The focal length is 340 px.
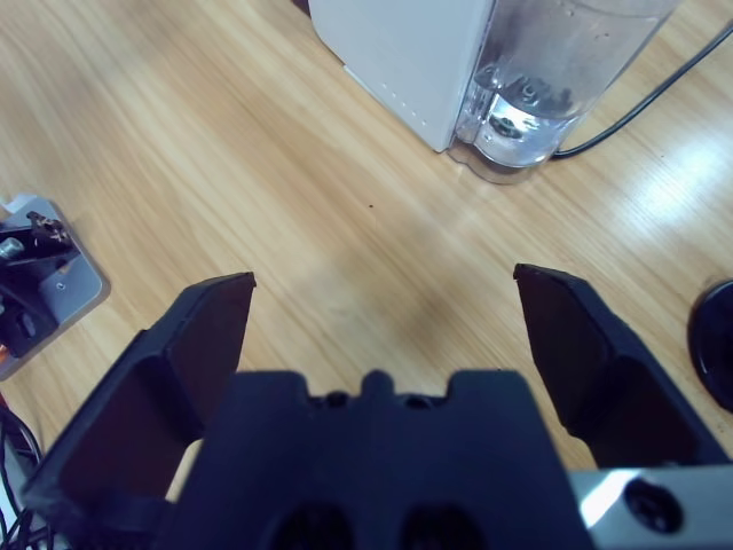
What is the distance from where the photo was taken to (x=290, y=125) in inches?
11.71

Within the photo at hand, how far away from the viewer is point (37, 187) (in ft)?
0.924

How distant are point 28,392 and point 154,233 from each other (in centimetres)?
14.7

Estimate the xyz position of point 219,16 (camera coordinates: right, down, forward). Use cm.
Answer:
(-15.3, -27.0, 32.8)

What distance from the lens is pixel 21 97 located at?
30.6cm

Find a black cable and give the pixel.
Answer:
(640,103)

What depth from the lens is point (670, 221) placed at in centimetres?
27.7

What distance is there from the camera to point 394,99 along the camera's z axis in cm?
28.2

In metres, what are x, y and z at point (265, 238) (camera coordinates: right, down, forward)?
(-0.088, -0.042, 0.271)

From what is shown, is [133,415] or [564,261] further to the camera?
[564,261]

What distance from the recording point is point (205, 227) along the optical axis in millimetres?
273

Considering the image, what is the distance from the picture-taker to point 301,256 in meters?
0.268

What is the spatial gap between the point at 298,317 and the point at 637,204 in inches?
11.47

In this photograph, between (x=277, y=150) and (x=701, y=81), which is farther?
(x=701, y=81)

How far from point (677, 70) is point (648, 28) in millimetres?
249

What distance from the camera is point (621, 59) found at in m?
0.171

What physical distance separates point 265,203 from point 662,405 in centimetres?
27.6
